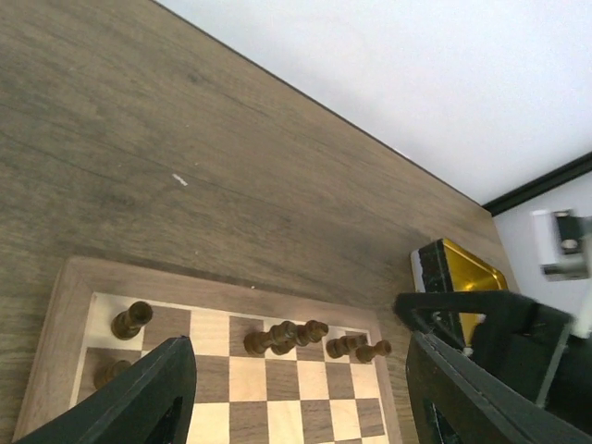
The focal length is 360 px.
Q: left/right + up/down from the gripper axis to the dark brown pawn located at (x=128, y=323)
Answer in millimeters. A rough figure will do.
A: left 98 millimeters, down 65 millimeters
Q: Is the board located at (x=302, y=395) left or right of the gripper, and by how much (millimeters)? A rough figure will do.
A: right 2 millimeters
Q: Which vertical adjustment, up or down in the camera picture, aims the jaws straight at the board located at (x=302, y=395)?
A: down
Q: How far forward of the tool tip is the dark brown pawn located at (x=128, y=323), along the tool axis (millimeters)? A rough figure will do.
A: roughly 91 millimeters
